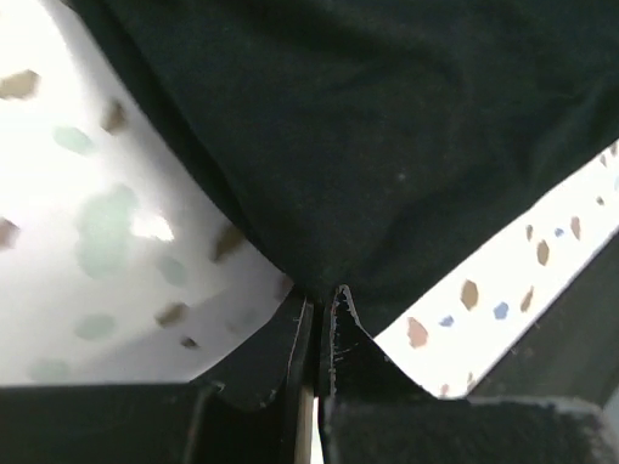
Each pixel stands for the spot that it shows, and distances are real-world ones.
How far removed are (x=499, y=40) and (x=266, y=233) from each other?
14.3cm

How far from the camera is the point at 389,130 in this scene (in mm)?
185

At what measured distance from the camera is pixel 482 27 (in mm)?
204

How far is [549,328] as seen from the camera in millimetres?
288

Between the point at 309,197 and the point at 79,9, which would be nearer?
the point at 79,9

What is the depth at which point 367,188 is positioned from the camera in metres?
0.183

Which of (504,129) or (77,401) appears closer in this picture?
(77,401)

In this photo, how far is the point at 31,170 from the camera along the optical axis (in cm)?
13.4

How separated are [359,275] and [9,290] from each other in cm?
11.0

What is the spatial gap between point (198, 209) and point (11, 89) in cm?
6.0

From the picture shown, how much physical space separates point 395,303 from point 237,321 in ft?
0.212

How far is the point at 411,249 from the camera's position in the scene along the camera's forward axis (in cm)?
19.2

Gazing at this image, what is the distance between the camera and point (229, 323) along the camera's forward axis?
0.563ft

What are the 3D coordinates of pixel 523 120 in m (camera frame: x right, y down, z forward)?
(0.104, -0.054, 0.219)

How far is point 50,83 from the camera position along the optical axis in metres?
0.133

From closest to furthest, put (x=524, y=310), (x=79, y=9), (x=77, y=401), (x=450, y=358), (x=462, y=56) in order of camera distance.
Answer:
(x=77, y=401)
(x=79, y=9)
(x=462, y=56)
(x=450, y=358)
(x=524, y=310)

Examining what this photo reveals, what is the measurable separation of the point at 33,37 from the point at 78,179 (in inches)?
1.54

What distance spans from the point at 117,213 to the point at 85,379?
2.00 inches

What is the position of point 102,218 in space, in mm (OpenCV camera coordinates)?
(-61, -4, 145)

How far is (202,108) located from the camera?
0.150 metres

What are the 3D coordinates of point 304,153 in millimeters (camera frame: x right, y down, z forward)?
(-1, -28, 170)

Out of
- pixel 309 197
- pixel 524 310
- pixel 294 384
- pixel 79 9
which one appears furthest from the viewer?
pixel 524 310

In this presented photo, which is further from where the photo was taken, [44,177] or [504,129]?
[504,129]
